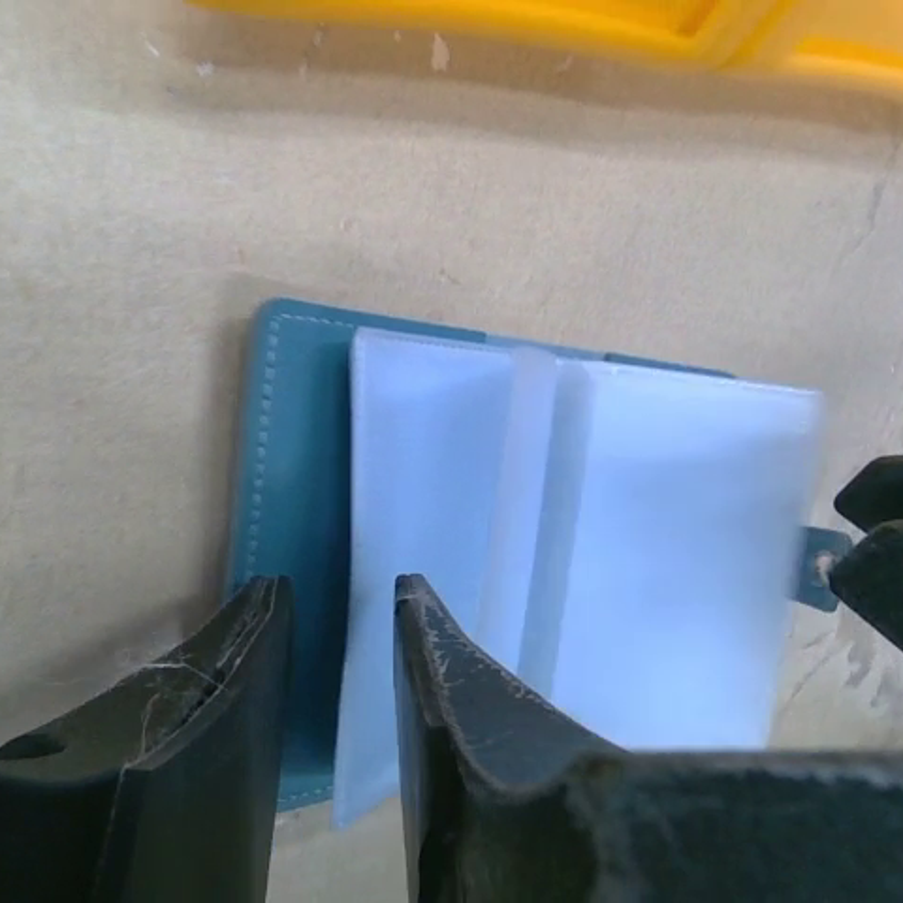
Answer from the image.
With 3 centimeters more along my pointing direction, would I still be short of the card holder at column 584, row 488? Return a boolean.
True
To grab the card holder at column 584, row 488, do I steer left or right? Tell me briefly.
It's right for the card holder at column 584, row 488.
